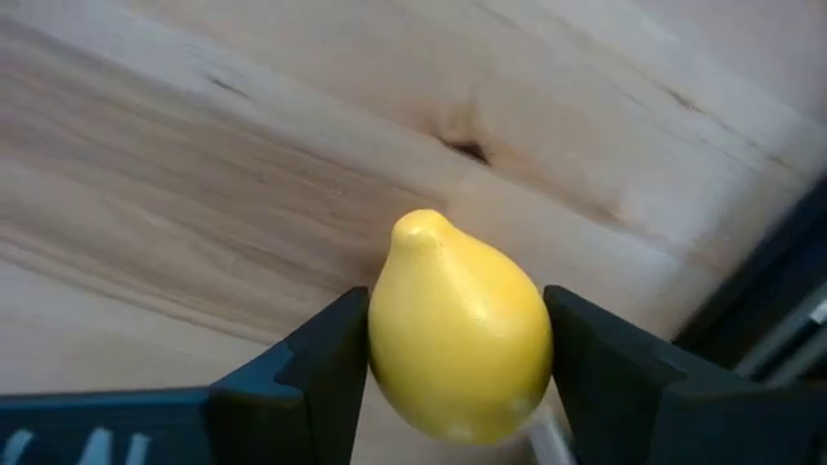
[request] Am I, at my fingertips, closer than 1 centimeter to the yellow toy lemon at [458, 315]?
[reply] no
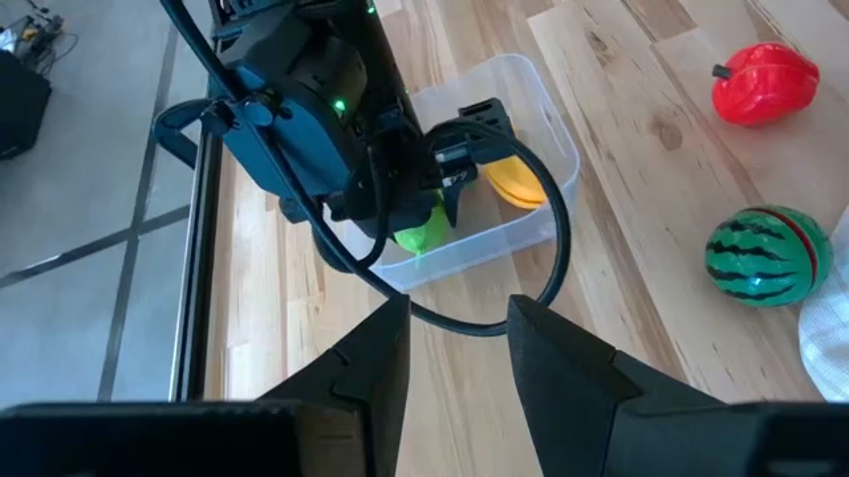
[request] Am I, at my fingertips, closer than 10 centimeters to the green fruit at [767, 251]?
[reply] no
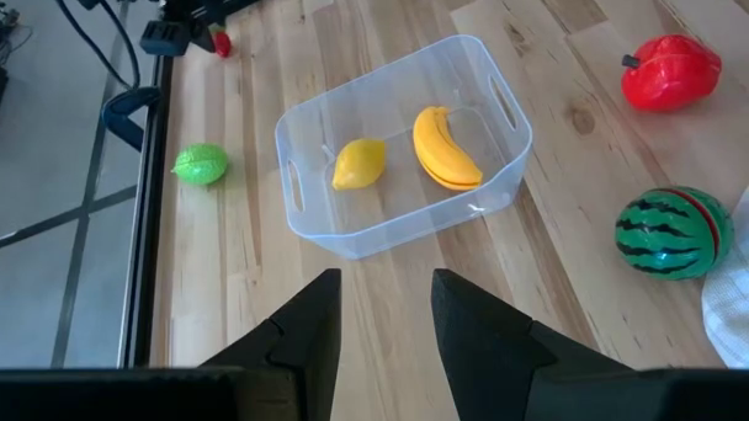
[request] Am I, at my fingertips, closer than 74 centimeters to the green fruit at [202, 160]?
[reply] yes
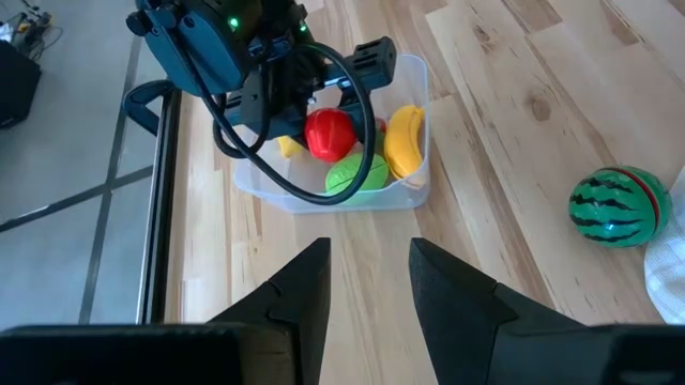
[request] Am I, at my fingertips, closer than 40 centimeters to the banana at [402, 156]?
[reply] yes
